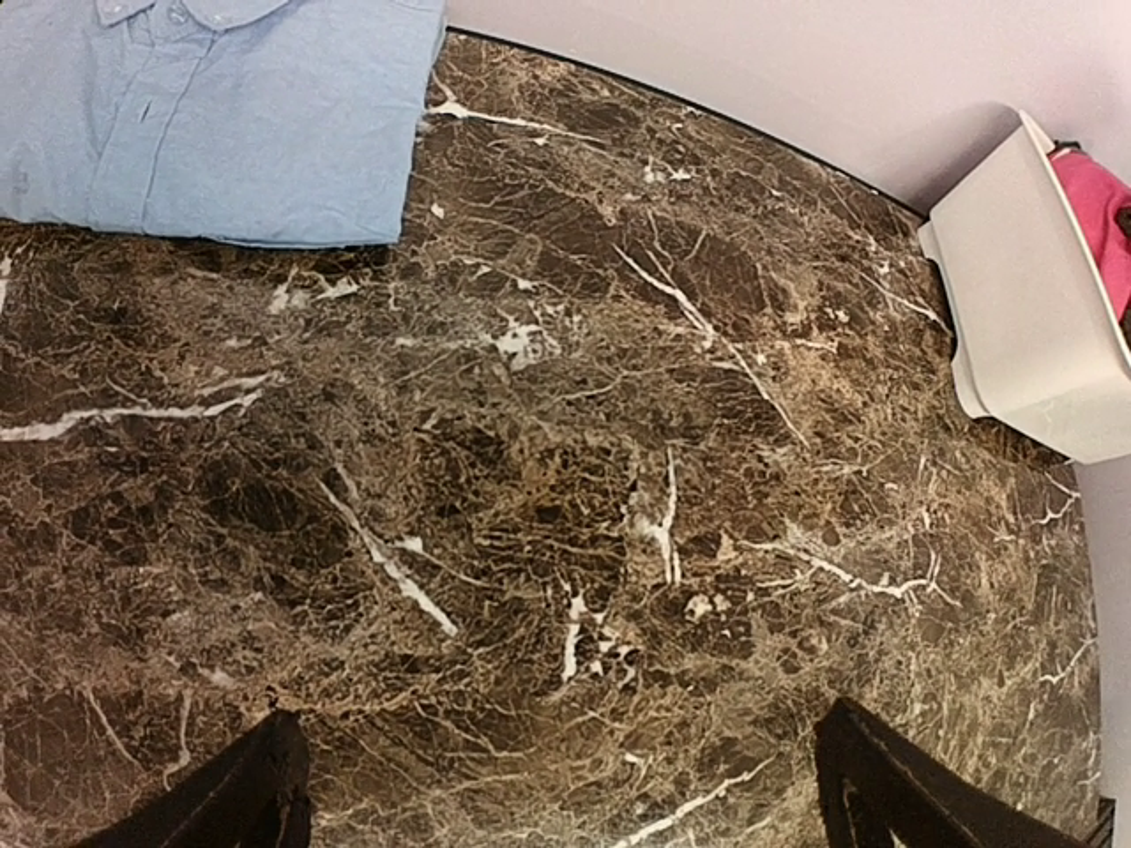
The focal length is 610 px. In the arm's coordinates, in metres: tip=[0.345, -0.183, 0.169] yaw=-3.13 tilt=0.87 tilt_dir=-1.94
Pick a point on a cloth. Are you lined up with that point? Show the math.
Cloth: at (244, 122)
Where the gripper would land if it went straight down: (407, 689)
Offset right in the image ≈ -0.109 m
Offset up in the image ≈ 0.239 m
Image right, in the arm's axes = (cos(yaw), sin(yaw)) = (cos(-3.13), sin(-3.13)) = (-1.000, -0.012)
Image up, in the arm's axes = (-sin(yaw), cos(yaw)) = (0.012, -1.000)
Move = offset right · image right + offset up · image up = -0.109 · (-1.000, -0.012) + 0.239 · (0.012, -1.000) = (0.112, -0.238) m
New position = tip + move = (0.345, -0.183) + (0.112, -0.238) = (0.457, -0.421) m
Distance to move = √(0.112² + (-0.238)²) = 0.263 m
Lined up (within 0.02 m)? 0.263 ≥ 0.02, so no
